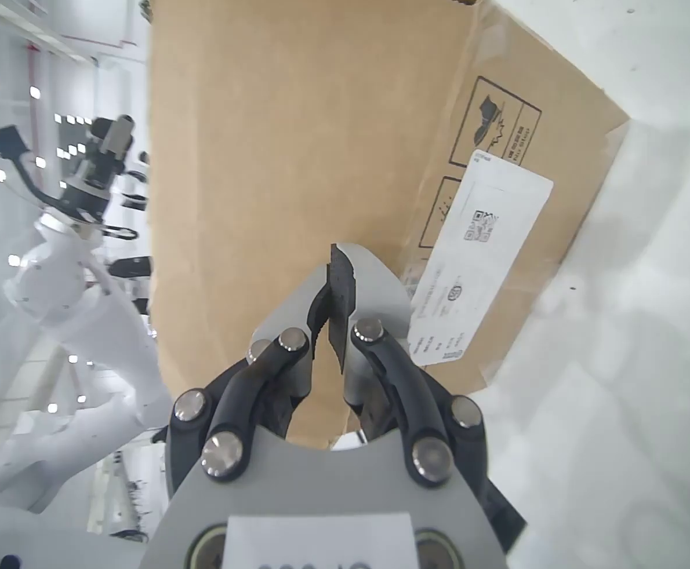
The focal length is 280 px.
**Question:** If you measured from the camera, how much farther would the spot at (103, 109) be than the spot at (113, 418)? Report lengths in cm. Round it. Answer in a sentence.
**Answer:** That's about 497 cm.

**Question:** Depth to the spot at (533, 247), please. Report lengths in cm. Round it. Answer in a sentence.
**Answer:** It's 18 cm away.

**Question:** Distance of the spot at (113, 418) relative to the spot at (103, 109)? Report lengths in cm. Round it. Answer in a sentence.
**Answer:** I get 820 cm.

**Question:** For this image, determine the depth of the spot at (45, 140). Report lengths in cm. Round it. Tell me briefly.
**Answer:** Close to 500 cm.

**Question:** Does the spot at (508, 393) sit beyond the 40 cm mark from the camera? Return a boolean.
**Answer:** False

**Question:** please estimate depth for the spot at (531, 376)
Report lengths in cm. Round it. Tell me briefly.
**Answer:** About 23 cm from the camera.

